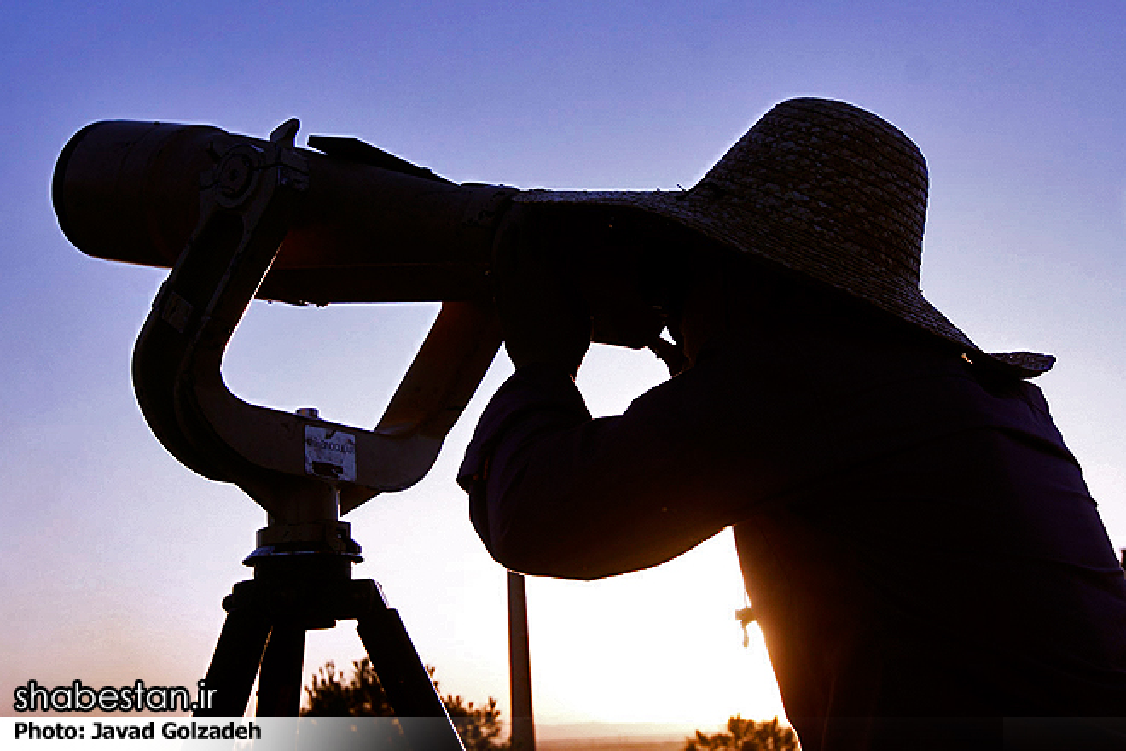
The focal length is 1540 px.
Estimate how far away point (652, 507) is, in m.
0.929
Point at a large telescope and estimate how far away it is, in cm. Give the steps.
Pixel: (314, 260)
Edge pixels: (63, 229), (652, 342)
Apparent size = √((652 - 63)² + (342 - 229)²) = 600 px
True size ≈ 51.7 cm
Distance = focal length · true size / apparent size = 1540 · 51.7 / 600 = 132.7 cm
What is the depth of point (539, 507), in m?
0.943
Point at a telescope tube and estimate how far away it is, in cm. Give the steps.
Pixel: (325, 231)
Edge pixels: (55, 176), (492, 244)
Apparent size = √((492 - 55)² + (244 - 176)²) = 442 px
True size ≈ 39.7 cm
Distance = focal length · true size / apparent size = 1540 · 39.7 / 442 = 138.3 cm
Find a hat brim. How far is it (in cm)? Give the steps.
Pixel: (780, 256)
Edge pixels: (519, 195), (1051, 364)
Apparent size = √((1051 - 519)² + (364 - 195)²) = 558 px
True size ≈ 36.6 cm
Distance = focal length · true size / apparent size = 1540 · 36.6 / 558 = 101.0 cm
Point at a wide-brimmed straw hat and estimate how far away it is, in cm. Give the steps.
Pixel: (818, 212)
Edge pixels: (526, 192), (1053, 360)
Apparent size = √((1053 - 526)² + (360 - 192)²) = 553 px
True size ≈ 38.2 cm
Distance = focal length · true size / apparent size = 1540 · 38.2 / 553 = 106.4 cm
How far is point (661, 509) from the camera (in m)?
0.929
